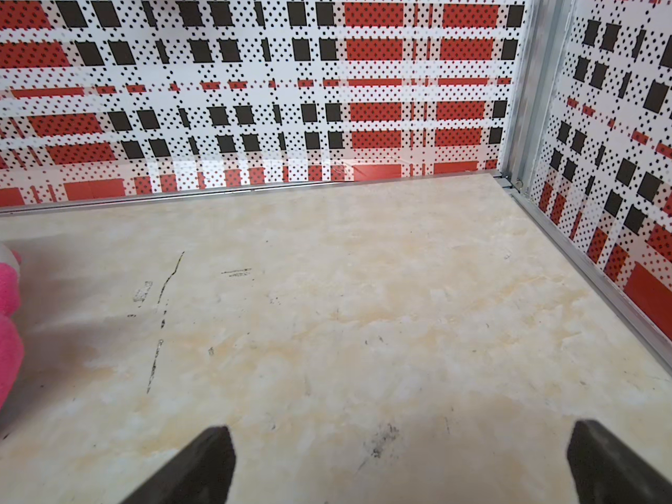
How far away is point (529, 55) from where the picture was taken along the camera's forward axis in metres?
0.406

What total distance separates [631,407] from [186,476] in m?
0.253

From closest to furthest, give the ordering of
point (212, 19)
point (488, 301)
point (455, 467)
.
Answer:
point (455, 467)
point (488, 301)
point (212, 19)

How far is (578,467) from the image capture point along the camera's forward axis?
0.080 metres

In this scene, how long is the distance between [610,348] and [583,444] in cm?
20.9

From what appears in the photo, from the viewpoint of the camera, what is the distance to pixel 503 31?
409 millimetres

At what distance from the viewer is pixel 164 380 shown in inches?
10.20

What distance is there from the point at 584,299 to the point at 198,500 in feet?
0.989

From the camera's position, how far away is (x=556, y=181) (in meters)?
0.425

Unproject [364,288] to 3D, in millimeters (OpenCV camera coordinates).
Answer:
(28, 30, 308)

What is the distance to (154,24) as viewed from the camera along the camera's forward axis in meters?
0.415

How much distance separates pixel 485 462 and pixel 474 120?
0.411 metres

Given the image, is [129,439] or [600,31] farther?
[600,31]

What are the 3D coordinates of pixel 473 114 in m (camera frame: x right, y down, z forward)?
(0.191, -0.178, 0.463)

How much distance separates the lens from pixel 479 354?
24.3 cm

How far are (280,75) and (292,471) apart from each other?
399 millimetres

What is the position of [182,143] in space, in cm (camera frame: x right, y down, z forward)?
(-18.9, -12.9, 49.2)

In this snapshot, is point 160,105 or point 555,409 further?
point 160,105

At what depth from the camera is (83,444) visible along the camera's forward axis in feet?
0.759

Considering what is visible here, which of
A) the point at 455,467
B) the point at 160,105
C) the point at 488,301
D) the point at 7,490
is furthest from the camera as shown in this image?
the point at 160,105

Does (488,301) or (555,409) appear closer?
(555,409)

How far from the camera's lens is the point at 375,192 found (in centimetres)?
43.7

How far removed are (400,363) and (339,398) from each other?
0.157ft
